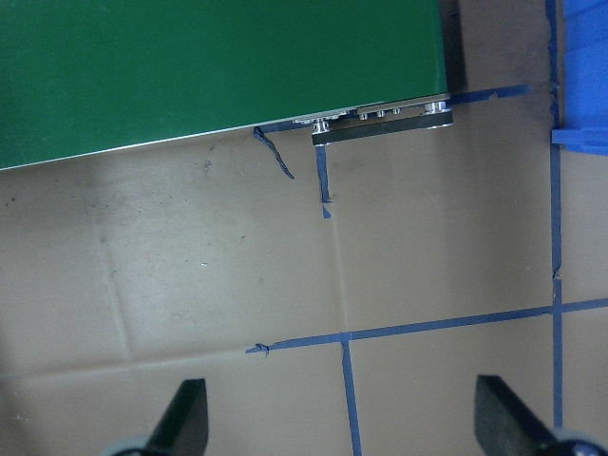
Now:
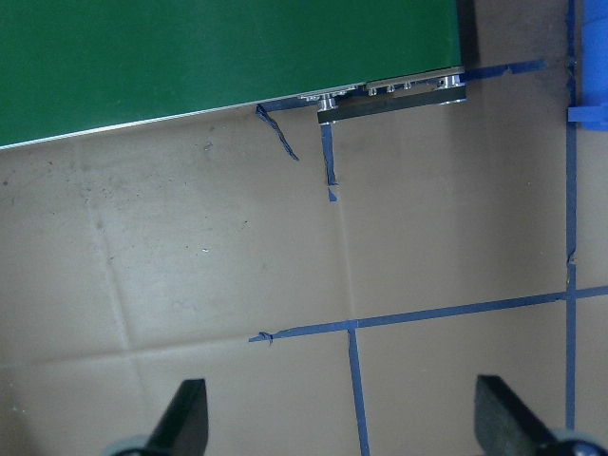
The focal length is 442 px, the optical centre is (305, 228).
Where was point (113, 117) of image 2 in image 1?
[118, 139]
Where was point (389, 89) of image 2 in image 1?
[379, 114]
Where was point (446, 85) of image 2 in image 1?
[432, 111]
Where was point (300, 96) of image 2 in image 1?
[295, 120]
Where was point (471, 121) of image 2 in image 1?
[459, 142]
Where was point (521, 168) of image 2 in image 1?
[507, 187]
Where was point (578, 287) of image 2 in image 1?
[563, 301]
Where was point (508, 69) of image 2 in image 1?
[494, 94]
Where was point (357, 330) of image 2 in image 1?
[351, 342]
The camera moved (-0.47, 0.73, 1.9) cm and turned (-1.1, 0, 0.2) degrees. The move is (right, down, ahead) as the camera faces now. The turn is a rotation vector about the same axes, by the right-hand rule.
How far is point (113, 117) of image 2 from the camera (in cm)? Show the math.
Same point in image 1: (118, 139)
Lens distortion: small
With the camera's turn undone = (118, 139) rotated by (1.1, 0, -0.2) degrees = (117, 131)
Disparity in y = 131 − 117 = 14 px
Pixels from centre = 131 − 228 = -97 px
Depth = (focal length × move down − pixels from centre × move ahead) ÷ disparity = (442 × 0.73 − (-97) × 1.9) ÷ 14 = (322.66 − (-184.3)) ÷ 14 = 506.96 ÷ 14 = 36.2 cm
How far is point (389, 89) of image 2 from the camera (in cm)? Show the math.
Same point in image 1: (379, 114)
Lens distortion: small
With the camera's turn undone = (379, 114) rotated by (1.1, 0, -0.2) degrees = (379, 105)
Disparity in y = 105 − 89 = 16 px
Pixels from centre = 105 − 228 = -123 px
Depth = (focal length × move down − pixels from centre × move ahead) ÷ disparity = (442 × 0.73 − (-123) × 1.9) ÷ 16 = (322.66 − (-233.7)) ÷ 16 = 556.36 ÷ 16 = 34.8 cm
